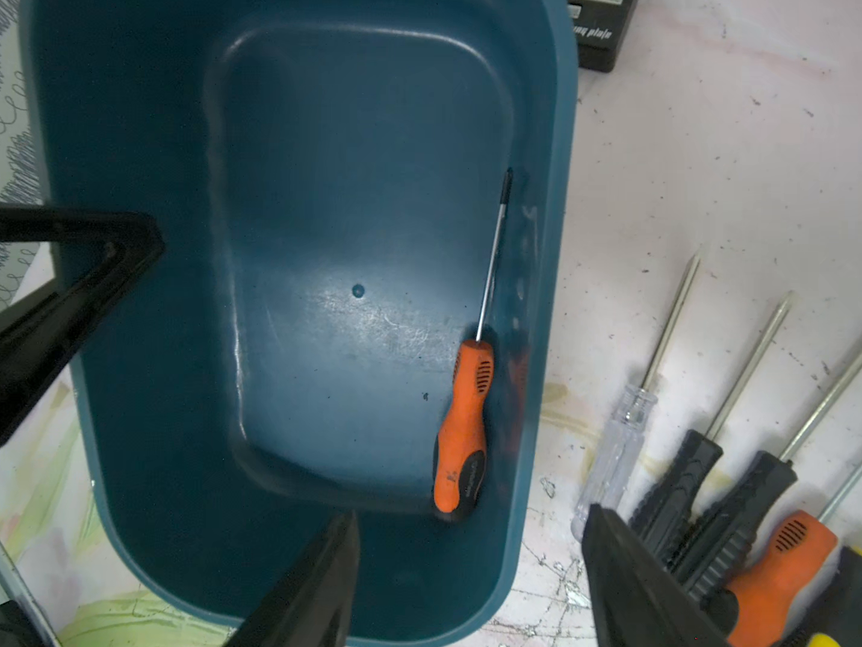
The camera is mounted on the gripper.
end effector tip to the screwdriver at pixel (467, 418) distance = 9.4 cm
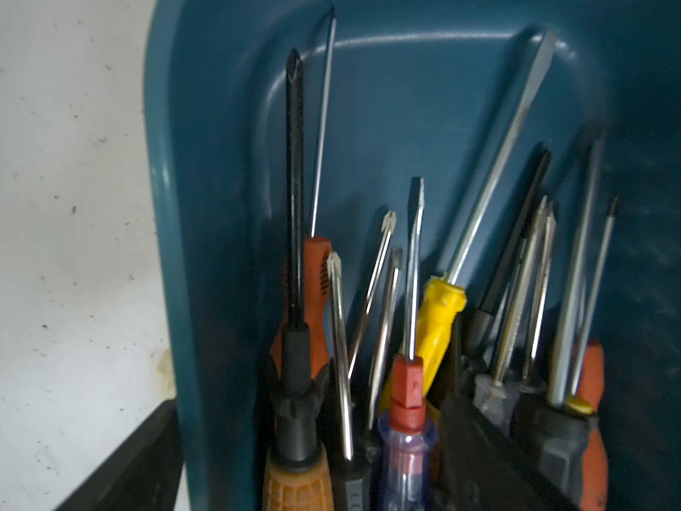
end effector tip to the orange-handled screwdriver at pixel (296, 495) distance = 1.8 cm
